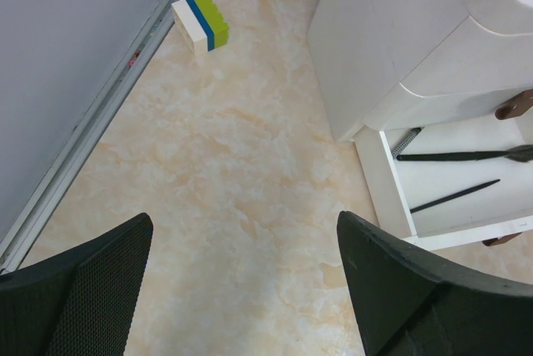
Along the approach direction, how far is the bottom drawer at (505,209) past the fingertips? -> Still 5.7 in.
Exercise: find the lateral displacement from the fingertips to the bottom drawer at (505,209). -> Looks like 12.9 in right.
